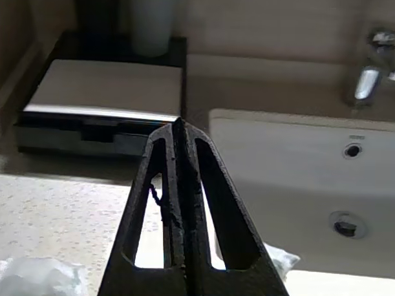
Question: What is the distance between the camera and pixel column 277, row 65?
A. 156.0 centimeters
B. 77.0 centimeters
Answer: B

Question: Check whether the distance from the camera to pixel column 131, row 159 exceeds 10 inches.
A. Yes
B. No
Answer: A

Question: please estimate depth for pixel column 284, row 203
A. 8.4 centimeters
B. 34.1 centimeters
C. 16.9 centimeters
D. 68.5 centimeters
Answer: D

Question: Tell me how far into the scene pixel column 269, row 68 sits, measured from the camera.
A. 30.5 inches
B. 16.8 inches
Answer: A

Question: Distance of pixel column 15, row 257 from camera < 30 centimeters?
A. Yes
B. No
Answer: B

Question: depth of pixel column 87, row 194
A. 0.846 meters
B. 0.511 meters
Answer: B

